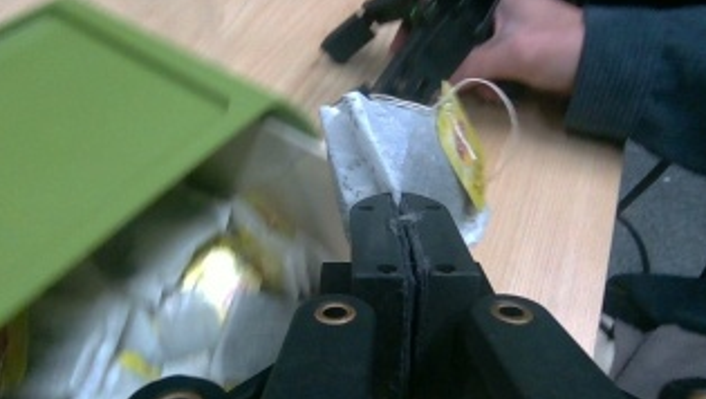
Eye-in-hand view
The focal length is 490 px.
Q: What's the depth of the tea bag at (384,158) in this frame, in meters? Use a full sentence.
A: Relative to the camera, the tea bag at (384,158) sits at a depth of 0.131 meters.
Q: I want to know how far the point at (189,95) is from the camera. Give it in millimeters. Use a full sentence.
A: In camera coordinates, the point at (189,95) has a depth of 177 millimeters.
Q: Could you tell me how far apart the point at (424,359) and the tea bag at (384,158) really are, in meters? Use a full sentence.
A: Taking depth into account, the point at (424,359) and the tea bag at (384,158) are 0.062 meters apart.
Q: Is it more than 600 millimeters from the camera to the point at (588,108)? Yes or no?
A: No.
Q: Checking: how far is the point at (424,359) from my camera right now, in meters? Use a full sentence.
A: The point at (424,359) lies at roughly 0.083 meters from the camera.
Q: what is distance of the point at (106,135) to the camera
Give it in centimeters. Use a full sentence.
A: From where the picture was taken, the point at (106,135) is about 16.3 centimeters away.
